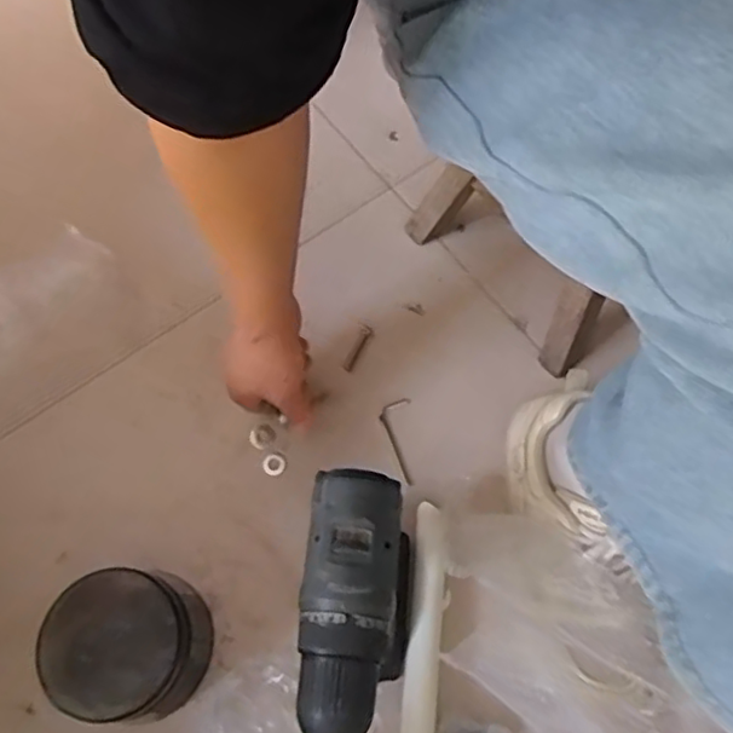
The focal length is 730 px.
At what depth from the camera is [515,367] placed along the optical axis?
26.33 inches

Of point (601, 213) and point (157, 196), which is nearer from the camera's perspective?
point (601, 213)

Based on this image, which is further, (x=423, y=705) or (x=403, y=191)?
(x=403, y=191)

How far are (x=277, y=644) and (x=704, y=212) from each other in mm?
474

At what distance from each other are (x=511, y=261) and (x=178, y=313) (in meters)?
0.32

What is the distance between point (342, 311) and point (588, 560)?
1.047 feet

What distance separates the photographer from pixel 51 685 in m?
0.49

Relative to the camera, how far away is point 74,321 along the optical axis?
660 mm

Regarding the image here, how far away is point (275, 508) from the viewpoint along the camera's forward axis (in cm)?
62.7

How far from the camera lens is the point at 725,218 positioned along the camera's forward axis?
0.23m

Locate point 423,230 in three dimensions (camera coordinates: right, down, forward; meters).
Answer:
(0.054, -0.129, 0.693)

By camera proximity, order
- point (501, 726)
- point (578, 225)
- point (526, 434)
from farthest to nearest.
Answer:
1. point (526, 434)
2. point (501, 726)
3. point (578, 225)

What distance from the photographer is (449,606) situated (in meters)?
0.58

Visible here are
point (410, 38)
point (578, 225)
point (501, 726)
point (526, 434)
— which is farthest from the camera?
point (526, 434)

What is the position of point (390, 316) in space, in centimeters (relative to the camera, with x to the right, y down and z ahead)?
(2.2, -4.8, 69.7)

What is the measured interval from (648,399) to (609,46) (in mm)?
141

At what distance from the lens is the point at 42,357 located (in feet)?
2.11

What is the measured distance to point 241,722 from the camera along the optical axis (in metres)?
0.55

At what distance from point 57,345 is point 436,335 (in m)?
0.34

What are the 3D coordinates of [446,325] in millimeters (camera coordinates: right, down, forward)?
(76, -38, 693)

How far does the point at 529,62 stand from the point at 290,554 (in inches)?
17.34

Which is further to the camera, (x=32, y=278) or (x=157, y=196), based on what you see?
(x=157, y=196)

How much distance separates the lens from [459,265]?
72.0 cm
